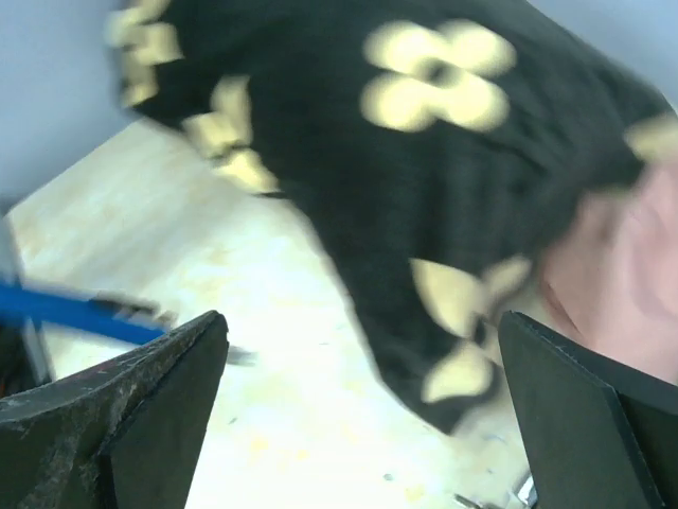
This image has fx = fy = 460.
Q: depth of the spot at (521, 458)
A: 15.1 in
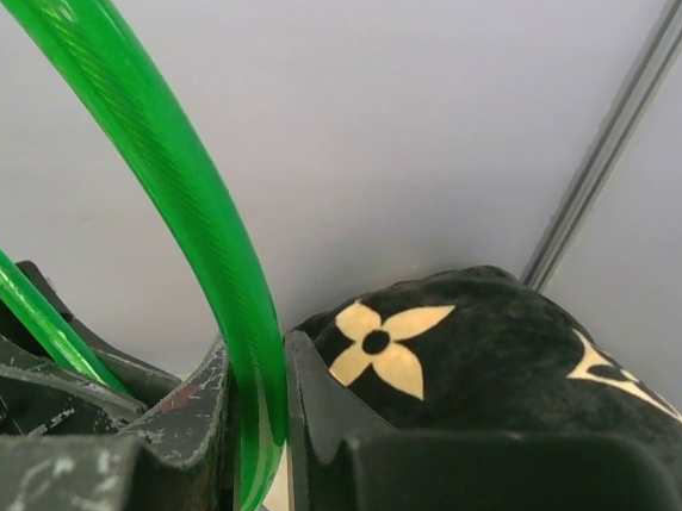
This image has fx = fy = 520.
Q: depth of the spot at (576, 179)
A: 31.4 in
